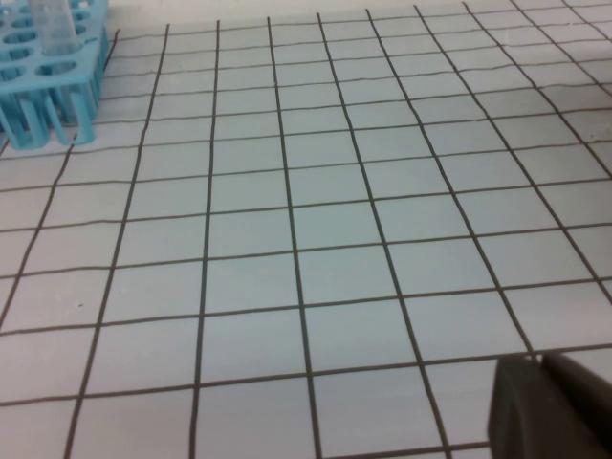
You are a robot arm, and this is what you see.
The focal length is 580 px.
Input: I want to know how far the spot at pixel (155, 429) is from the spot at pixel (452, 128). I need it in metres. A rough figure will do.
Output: 0.28 m
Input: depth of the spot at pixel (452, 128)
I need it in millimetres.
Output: 400 mm
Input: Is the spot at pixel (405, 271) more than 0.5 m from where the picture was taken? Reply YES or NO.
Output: NO
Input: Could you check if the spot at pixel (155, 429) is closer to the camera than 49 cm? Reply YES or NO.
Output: YES
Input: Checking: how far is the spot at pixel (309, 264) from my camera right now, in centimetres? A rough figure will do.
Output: 30 cm
